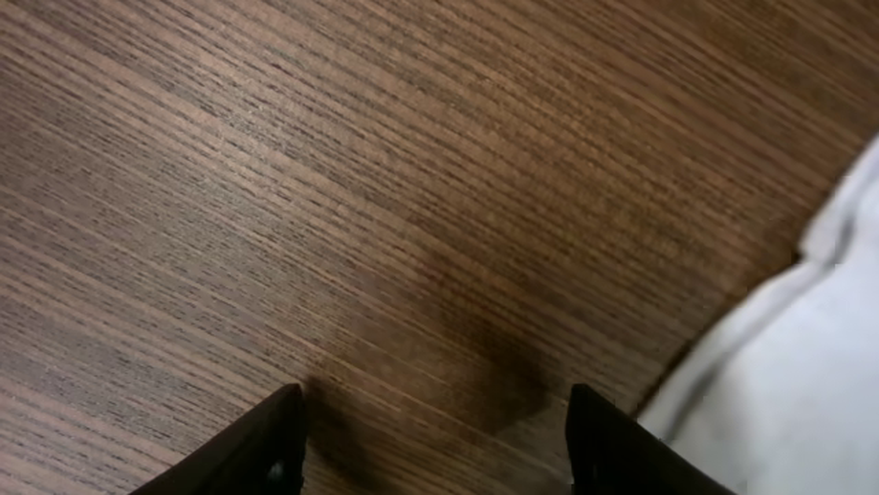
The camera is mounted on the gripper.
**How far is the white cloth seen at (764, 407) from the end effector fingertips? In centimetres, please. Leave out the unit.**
8.1

